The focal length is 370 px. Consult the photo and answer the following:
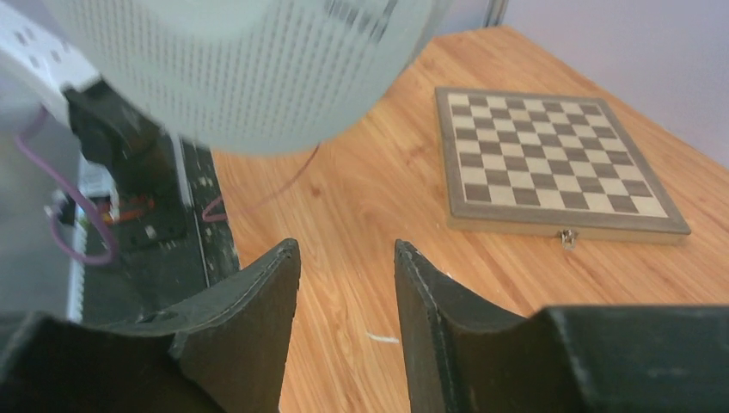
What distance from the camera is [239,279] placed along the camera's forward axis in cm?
10.1

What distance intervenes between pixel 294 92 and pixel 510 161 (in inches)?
16.53

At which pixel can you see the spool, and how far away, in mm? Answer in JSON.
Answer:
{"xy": [249, 69], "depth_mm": 155}

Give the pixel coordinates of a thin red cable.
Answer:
(285, 187)

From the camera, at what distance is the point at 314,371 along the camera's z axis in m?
0.34

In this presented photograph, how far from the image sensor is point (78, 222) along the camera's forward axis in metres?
0.43

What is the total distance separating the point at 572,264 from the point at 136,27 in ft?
1.51

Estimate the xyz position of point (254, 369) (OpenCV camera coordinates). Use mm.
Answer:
(-25, 38, 85)

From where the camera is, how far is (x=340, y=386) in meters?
0.33

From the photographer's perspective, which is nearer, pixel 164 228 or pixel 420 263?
pixel 420 263

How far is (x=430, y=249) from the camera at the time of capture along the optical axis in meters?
0.43

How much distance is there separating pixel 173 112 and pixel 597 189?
1.631 ft

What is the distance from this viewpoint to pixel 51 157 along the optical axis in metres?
0.50

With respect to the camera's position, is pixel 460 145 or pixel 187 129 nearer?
pixel 187 129

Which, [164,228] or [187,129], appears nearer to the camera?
[187,129]

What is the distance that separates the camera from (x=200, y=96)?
0.564 ft

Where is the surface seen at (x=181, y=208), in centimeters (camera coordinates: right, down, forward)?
(-22.0, 0.5, 45.2)

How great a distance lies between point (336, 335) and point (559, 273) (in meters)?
0.26

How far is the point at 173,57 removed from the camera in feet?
0.54
